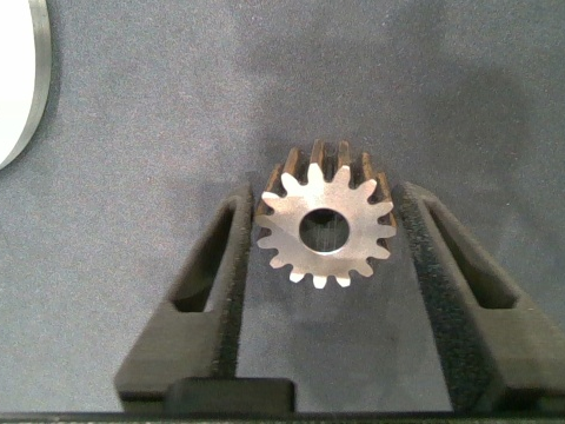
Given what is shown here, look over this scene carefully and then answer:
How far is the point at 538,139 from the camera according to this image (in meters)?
0.115

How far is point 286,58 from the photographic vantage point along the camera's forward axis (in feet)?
0.375

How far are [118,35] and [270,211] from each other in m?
0.072

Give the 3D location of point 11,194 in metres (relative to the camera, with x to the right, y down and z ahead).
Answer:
(-0.106, -0.007, 0.150)

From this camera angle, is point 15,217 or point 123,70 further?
point 15,217

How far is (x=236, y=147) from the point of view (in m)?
0.129

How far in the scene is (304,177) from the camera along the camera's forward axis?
11.6 cm

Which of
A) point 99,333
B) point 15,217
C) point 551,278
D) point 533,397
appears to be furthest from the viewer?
point 99,333

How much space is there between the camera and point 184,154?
5.23 inches

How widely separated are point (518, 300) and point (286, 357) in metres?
0.115

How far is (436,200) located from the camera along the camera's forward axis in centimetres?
10.6

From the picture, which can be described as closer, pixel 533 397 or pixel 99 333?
pixel 533 397

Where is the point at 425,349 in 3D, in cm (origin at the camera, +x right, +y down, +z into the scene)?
(6.0, 5.7, 15.7)

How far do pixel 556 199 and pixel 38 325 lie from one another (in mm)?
221

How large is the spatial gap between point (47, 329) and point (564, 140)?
0.223 meters

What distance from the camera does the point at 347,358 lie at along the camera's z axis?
0.541ft

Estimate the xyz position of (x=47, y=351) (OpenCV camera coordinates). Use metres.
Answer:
(-0.116, 0.069, 0.190)

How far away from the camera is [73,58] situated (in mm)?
123

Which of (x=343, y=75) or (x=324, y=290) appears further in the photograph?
(x=324, y=290)

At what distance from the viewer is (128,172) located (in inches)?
5.47

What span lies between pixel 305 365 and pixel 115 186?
4.32 inches

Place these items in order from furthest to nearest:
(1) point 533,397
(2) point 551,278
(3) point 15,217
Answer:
(3) point 15,217
(2) point 551,278
(1) point 533,397

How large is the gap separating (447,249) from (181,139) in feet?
0.297
